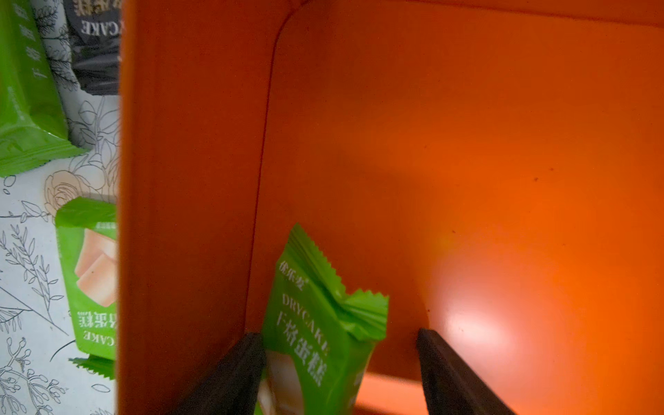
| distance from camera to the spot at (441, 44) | 82 millimetres. |
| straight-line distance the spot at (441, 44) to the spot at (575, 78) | 45 millimetres. |
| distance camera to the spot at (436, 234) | 91 millimetres. |
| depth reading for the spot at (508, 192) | 86 millimetres. |
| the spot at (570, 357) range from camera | 90 millimetres. |
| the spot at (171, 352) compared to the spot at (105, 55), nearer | The spot at (171, 352). |
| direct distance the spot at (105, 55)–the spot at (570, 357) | 206 millimetres. |
